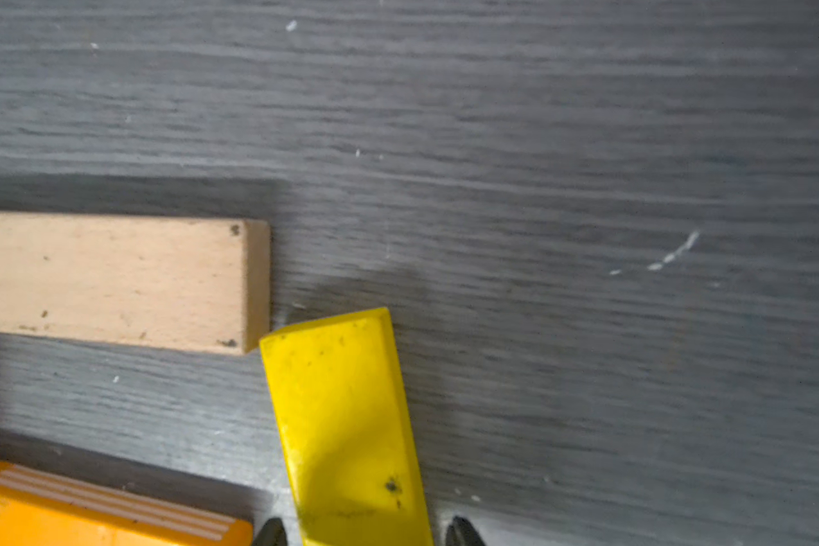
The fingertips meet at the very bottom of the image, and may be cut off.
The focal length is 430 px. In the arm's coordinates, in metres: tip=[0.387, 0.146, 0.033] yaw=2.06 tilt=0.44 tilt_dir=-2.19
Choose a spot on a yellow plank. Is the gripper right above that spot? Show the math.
Yellow plank: pixel (348, 422)
Going straight down, the gripper lands at: (381, 534)
Error right in the image ≈ -0.008 m
Error up in the image ≈ 0.023 m
Image right, in the arm's axes = (cos(yaw), sin(yaw)) = (cos(2.06), sin(2.06)) = (-0.470, 0.883)
Image up, in the arm's axes = (-sin(yaw), cos(yaw)) = (-0.883, -0.470)
Move = error right × image right + error up × image up = -0.008 × (-0.470, 0.883) + 0.023 × (-0.883, -0.470) = (-0.017, -0.018) m
Goal = tip + move = (0.387, 0.146) + (-0.017, -0.018) = (0.370, 0.128) m
Length of the move = √((-0.017)² + (-0.018)²) = 0.025 m
Lined up (within 0.02 m)? 0.025 ≥ 0.02, so no
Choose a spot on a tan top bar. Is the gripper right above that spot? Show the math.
Tan top bar: pixel (101, 281)
Going straight down, the gripper lands at: (381, 534)
Error right in the image ≈ -0.071 m
Error up in the image ≈ 0.051 m
Image right, in the arm's axes = (cos(yaw), sin(yaw)) = (cos(2.06), sin(2.06)) = (-0.470, 0.883)
Image up, in the arm's axes = (-sin(yaw), cos(yaw)) = (-0.883, -0.470)
Move = error right × image right + error up × image up = -0.071 × (-0.470, 0.883) + 0.051 × (-0.883, -0.470) = (-0.012, -0.087) m
Goal = tip + move = (0.387, 0.146) + (-0.012, -0.087) = (0.375, 0.059) m
Length of the move = √((-0.012)² + (-0.087)²) = 0.088 m
Lined up (within 0.02 m)? 0.088 ≥ 0.02, so no
